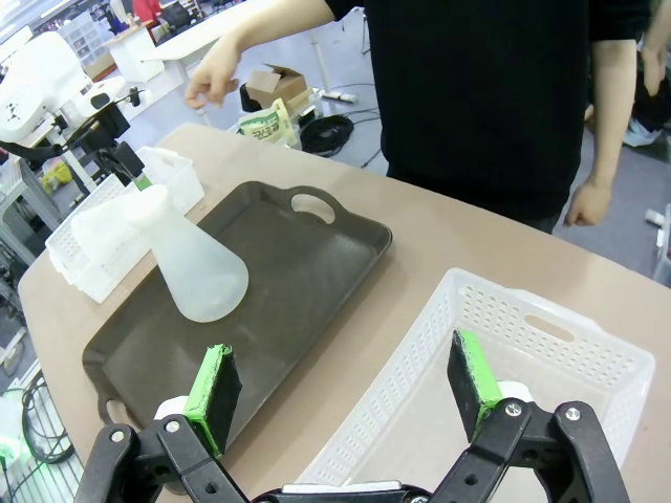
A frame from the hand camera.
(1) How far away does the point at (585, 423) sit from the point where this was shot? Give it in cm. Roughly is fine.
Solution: 8 cm
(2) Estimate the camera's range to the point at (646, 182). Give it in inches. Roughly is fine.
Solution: 56 in
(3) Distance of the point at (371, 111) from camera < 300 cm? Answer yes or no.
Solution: yes
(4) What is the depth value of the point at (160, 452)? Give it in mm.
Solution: 82 mm
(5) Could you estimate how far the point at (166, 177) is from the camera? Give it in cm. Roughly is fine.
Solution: 70 cm
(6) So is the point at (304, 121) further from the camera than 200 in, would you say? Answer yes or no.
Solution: no
